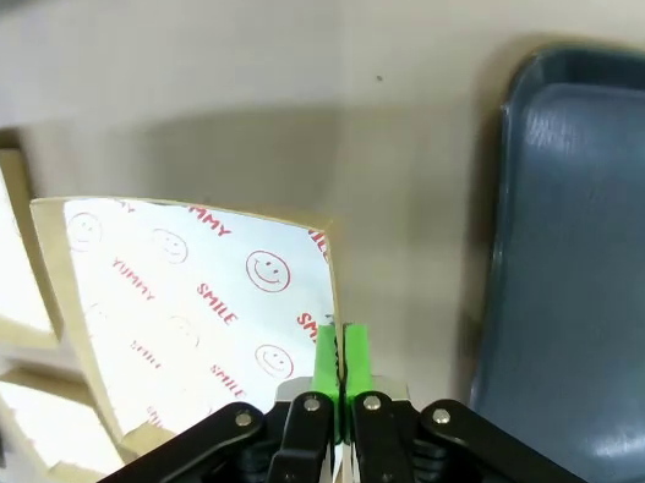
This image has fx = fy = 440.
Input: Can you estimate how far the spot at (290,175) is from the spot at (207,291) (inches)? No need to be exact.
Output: They're about 3 inches apart.
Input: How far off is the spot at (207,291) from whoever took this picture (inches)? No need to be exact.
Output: Around 6 inches.
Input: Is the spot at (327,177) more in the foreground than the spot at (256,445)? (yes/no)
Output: no
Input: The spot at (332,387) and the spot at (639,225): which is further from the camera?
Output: It's the spot at (639,225).
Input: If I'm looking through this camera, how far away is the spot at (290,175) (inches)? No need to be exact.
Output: Roughly 9 inches from the viewpoint.
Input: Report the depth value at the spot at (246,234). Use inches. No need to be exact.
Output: Looks like 6 inches.
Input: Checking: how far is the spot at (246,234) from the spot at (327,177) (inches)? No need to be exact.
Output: Approximately 3 inches.
